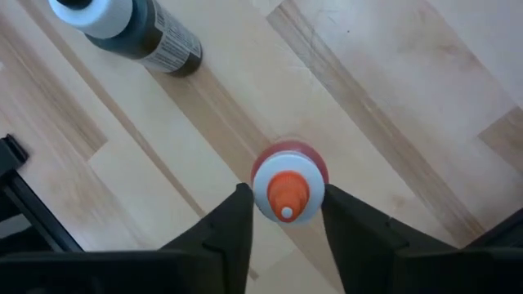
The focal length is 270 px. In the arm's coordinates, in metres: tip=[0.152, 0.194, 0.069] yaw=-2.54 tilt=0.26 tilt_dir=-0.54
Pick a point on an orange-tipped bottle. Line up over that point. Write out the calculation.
Orange-tipped bottle: at (288, 189)
Where the gripper would land: (288, 194)
Error right in the picture ≈ 0.000 m
Error up in the picture ≈ 0.006 m
Picture right, in the arm's axes = (cos(yaw), sin(yaw)) = (cos(-2.54), sin(-2.54)) = (-0.824, -0.566)
Picture up, in the arm's axes = (-sin(yaw), cos(yaw)) = (0.566, -0.824)
Move = error right × picture right + error up × picture up = 0.000 × (-0.824, -0.566) + 0.006 × (0.566, -0.824) = (0.003, -0.005) m
Target = tip + move = (0.152, 0.194) + (0.003, -0.005) = (0.155, 0.189) m
Length of the move = √(0.003² + (-0.005)²) = 0.006 m
Lined up before the move (within 0.02 m)? 0.006 < 0.02, so yes
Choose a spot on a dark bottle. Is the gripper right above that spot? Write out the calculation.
Dark bottle: at (131, 29)
Where the gripper would land: (288, 194)
Error right in the picture ≈ -0.070 m
Error up in the picture ≈ 0.070 m
Picture right, in the arm's axes = (cos(yaw), sin(yaw)) = (cos(-2.54), sin(-2.54)) = (-0.824, -0.566)
Picture up, in the arm's axes = (-sin(yaw), cos(yaw)) = (0.566, -0.824)
Move = error right × picture right + error up × picture up = -0.070 × (-0.824, -0.566) + 0.070 × (0.566, -0.824) = (0.097, -0.018) m
Target = tip + move = (0.152, 0.194) + (0.097, -0.018) = (0.249, 0.176) m
Length of the move = √(0.097² + (-0.018)²) = 0.099 m
Lined up (within 0.02 m)? 0.099 ≥ 0.02, so no
